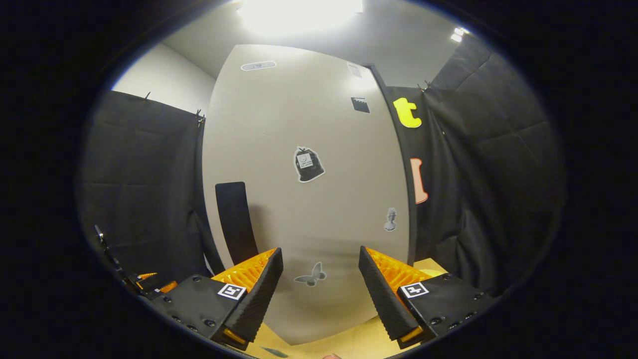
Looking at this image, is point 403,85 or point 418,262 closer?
point 418,262

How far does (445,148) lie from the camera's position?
76.1 cm

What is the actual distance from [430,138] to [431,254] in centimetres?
85.7

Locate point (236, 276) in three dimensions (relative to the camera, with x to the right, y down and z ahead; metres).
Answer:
(-0.057, 0.071, 0.079)

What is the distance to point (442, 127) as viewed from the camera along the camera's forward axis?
2.484 feet

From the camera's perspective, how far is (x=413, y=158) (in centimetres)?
83.7

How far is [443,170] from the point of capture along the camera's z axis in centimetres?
77.2

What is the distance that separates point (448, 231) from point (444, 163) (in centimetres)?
48.9

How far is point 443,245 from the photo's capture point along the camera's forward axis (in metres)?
0.714

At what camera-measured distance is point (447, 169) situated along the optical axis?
75.6 centimetres

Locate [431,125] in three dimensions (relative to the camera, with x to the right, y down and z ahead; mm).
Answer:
(759, -447, 827)

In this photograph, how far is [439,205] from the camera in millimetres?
767

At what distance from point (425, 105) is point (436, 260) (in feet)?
3.981

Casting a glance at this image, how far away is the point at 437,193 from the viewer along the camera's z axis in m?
0.781

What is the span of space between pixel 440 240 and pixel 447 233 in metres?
0.068

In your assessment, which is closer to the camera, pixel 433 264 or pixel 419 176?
pixel 433 264
